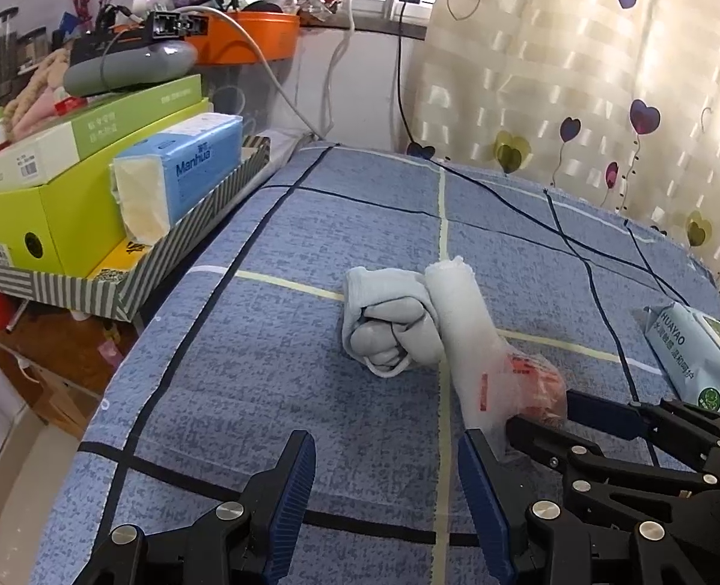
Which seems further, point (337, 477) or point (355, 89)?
point (355, 89)

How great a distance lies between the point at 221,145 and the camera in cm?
31.4

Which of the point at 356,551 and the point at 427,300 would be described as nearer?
the point at 356,551

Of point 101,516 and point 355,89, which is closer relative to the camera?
point 101,516

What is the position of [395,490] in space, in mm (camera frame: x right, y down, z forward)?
(16, 94, 158)

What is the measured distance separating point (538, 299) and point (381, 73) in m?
0.46

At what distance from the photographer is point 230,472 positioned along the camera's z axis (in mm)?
152

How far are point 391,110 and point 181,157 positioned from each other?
41.3 centimetres

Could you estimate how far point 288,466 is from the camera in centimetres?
9.0

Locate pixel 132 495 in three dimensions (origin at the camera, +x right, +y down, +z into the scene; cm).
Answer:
(-11.1, 9.1, 13.2)

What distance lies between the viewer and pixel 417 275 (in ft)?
0.71

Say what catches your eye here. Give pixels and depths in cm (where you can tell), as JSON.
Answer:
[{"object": "striped tray", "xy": [193, 236], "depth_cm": 30.5}, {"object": "black cable", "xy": [506, 200]}, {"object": "white roll", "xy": [461, 314], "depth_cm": 19.7}, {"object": "blue tissue pack", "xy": [187, 176], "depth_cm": 27.4}]

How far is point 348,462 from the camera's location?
0.17 meters

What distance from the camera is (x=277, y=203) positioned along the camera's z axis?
13.71 inches

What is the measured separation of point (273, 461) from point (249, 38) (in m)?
0.47

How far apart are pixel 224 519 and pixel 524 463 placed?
6.65 inches

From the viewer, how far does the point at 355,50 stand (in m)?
0.52

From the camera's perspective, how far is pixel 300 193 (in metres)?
0.37
